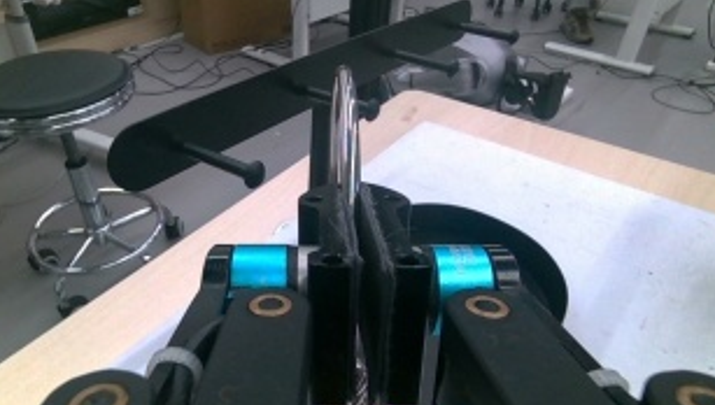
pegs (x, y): column 220, row 161
